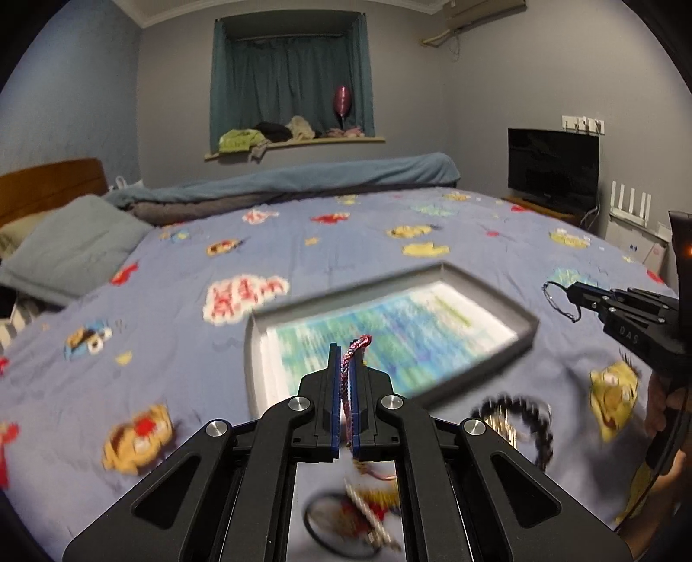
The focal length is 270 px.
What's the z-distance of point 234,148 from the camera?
Estimated at 72.7 inches.
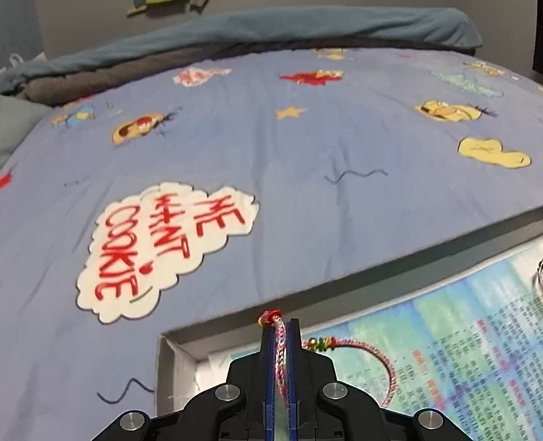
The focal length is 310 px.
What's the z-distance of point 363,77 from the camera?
Estimated at 21.8 inches.
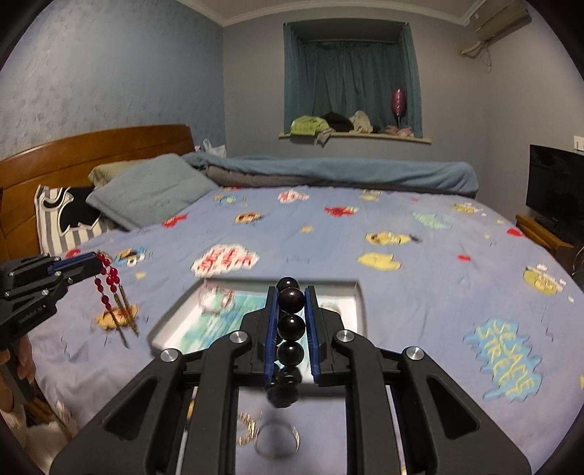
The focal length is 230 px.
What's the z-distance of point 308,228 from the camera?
Estimated at 27.0 inches.
